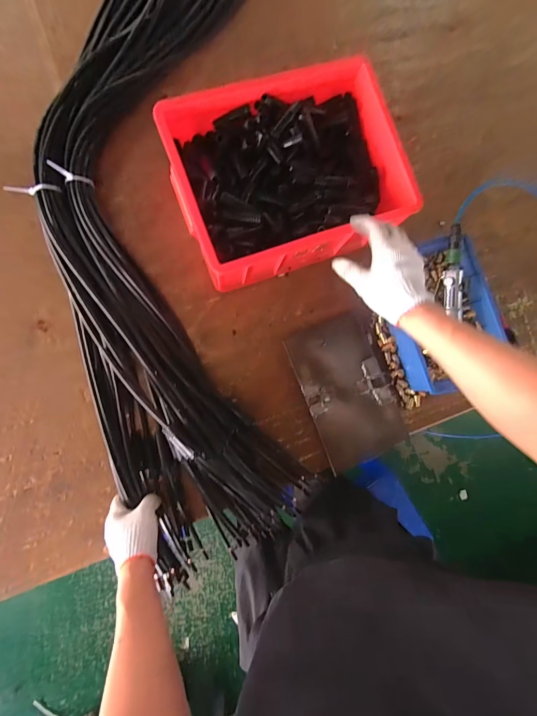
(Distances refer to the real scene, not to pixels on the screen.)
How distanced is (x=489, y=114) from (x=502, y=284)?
16.63 inches

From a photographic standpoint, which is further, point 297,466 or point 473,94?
point 473,94

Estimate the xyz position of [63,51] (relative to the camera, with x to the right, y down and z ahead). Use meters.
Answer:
(-0.429, -0.640, 0.690)

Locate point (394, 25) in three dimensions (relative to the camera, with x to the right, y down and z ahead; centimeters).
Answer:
(31.0, -81.8, 81.2)

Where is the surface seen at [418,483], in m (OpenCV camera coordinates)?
(0.695, 0.580, 1.527)

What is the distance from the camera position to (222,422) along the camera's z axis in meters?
0.61

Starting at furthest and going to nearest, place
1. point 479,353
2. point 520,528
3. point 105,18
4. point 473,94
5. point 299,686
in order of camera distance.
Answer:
point 520,528, point 473,94, point 105,18, point 479,353, point 299,686

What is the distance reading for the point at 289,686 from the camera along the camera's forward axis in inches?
11.15

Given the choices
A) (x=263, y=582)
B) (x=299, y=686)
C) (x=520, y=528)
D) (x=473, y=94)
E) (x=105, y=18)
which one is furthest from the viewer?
(x=520, y=528)

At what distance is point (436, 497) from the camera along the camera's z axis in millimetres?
1533

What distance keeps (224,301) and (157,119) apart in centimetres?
32.2

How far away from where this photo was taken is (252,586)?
0.61 meters

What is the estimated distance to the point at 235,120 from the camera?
588 mm

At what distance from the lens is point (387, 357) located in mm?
719

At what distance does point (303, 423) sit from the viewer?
0.68m

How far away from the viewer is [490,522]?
4.881 ft

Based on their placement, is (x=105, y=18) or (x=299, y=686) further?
(x=105, y=18)

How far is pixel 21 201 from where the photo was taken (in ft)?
2.02

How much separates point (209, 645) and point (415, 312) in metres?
1.60

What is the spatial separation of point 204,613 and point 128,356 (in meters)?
1.29

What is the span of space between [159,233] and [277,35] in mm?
500

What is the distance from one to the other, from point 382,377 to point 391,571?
0.41 m
